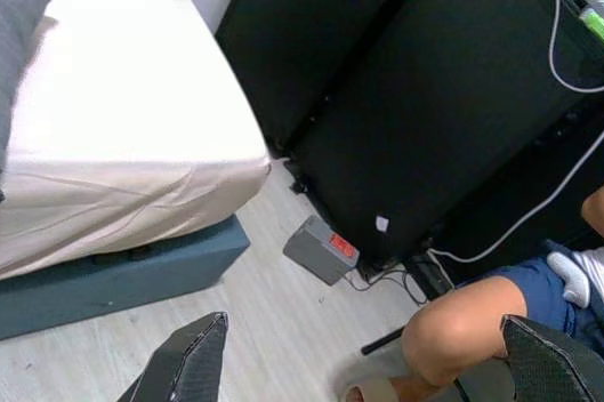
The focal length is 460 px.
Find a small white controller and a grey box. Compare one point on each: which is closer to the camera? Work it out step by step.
Small white controller: at (577, 291), depth ≈ 87.5 cm
Grey box: at (316, 246), depth ≈ 119.7 cm
Depths: 87.5 < 119.7
Answer: small white controller
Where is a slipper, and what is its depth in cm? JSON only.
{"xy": [377, 391], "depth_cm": 109.1}
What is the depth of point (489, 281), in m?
0.856
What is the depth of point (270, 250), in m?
1.232
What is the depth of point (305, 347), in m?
1.131
